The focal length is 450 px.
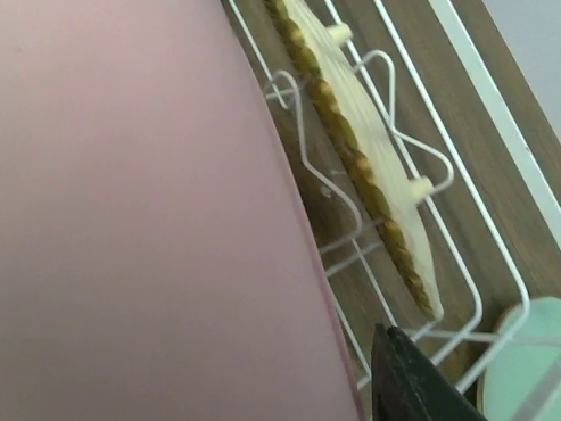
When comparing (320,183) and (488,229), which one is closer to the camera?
(320,183)

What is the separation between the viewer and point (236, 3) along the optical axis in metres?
0.308

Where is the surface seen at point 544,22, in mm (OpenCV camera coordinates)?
(280, -200, 442)

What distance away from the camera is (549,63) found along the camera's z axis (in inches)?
17.83

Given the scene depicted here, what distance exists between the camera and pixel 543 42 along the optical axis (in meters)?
0.449

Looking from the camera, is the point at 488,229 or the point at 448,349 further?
the point at 488,229

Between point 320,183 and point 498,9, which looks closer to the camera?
point 320,183

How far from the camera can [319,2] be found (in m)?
0.348

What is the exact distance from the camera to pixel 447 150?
37.3cm

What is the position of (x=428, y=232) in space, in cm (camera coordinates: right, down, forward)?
(11.3, 1.7, 33.3)

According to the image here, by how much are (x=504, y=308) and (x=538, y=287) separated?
0.185 feet

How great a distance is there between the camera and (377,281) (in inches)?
11.76

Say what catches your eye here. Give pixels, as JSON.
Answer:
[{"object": "pink plate", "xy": [118, 205]}]

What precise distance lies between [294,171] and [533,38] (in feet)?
1.151

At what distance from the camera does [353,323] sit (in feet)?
0.916

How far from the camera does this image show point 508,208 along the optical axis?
390 mm

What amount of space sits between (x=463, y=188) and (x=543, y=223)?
0.109m

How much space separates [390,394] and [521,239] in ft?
1.208
